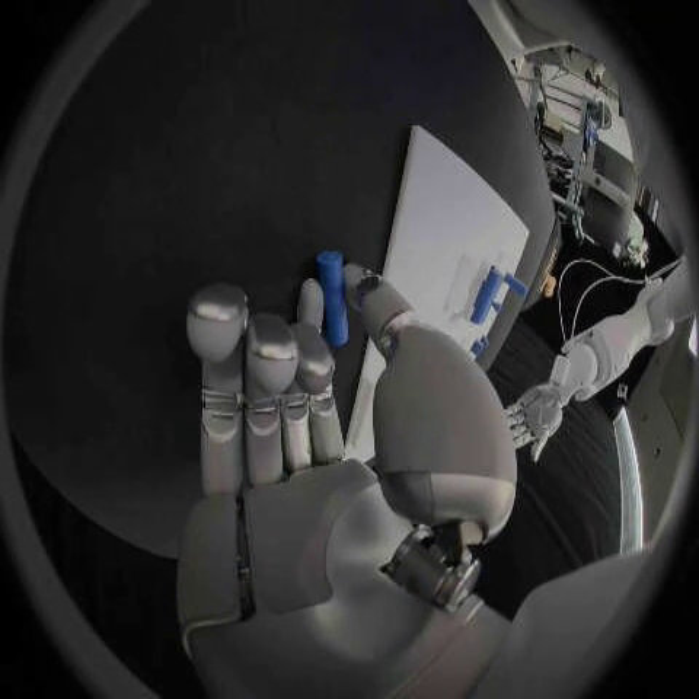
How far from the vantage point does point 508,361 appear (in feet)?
4.79

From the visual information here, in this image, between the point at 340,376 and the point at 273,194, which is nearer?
the point at 273,194

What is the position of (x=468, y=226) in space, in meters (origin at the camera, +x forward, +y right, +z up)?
(0.157, 0.122, 0.097)

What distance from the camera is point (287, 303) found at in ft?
0.36

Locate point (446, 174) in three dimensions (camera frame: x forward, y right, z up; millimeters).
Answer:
(113, 77, 106)

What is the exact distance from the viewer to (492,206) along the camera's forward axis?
16.2cm

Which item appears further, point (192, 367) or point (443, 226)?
point (443, 226)

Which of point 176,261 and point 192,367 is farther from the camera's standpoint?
point 192,367

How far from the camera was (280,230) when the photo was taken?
0.09 m

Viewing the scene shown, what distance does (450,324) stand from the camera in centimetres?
23.3

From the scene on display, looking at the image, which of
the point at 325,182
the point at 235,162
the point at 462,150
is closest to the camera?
the point at 235,162

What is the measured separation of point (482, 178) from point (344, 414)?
0.25m

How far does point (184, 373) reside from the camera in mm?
93

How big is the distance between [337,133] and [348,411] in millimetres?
196

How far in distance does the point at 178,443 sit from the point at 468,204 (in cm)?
29.4

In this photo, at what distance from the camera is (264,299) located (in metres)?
0.10

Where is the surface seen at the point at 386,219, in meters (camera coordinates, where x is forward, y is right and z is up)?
(0.114, 0.027, 0.067)

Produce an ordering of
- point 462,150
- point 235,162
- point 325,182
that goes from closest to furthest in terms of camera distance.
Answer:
1. point 235,162
2. point 325,182
3. point 462,150

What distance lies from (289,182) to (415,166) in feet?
0.27

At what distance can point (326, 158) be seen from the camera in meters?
0.08

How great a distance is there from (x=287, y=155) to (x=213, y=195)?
36 millimetres

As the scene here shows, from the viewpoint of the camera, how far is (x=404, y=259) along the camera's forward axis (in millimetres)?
137
